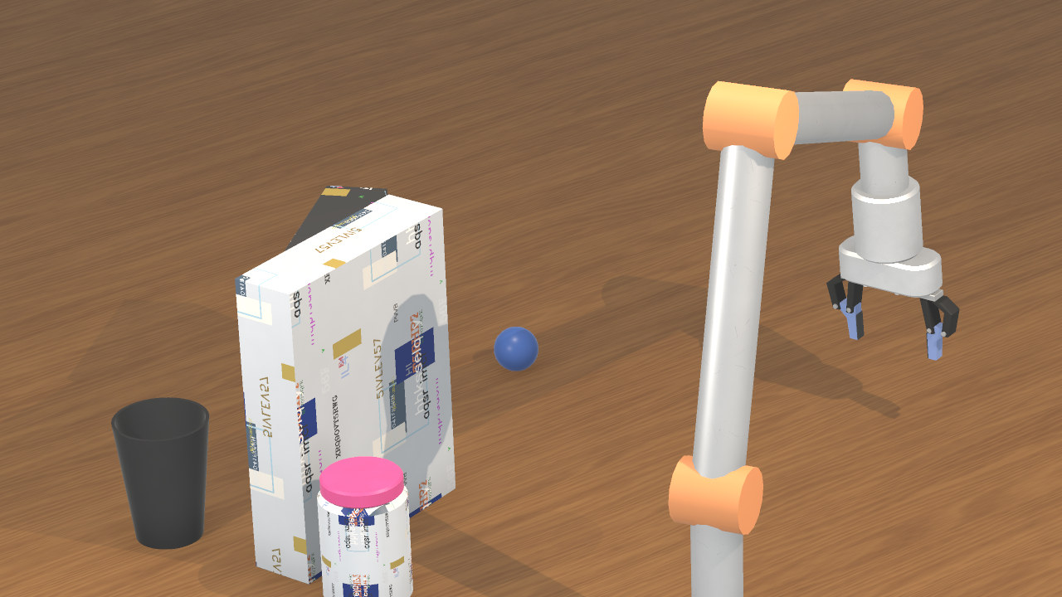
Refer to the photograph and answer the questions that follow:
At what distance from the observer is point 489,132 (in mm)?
4107

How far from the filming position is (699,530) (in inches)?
117.76

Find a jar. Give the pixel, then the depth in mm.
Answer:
[364,529], 3091 mm

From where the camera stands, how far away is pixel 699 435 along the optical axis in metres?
2.98

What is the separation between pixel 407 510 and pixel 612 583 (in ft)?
0.63

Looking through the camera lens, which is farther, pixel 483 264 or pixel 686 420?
pixel 483 264

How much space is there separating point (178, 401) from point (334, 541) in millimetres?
244

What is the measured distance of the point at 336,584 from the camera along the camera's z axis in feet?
10.25

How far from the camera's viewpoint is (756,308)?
116.35 inches

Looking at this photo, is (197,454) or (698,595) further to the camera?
(197,454)

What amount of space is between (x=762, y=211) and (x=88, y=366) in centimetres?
91.0

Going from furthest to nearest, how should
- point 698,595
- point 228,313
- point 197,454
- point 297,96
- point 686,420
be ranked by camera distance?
point 297,96 > point 228,313 > point 686,420 > point 197,454 > point 698,595

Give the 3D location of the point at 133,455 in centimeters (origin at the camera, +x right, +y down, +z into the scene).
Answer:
(-34.4, 13.6, 320.7)

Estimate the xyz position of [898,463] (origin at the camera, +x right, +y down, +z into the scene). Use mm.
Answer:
(333, 149, 3354)

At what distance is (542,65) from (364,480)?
1269 millimetres

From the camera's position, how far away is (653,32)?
4.37 metres

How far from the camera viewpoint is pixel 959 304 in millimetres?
3656

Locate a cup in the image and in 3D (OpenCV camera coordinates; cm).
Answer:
(164, 468), at (-31.8, 14.8, 320.7)

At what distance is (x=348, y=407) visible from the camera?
3.17 m
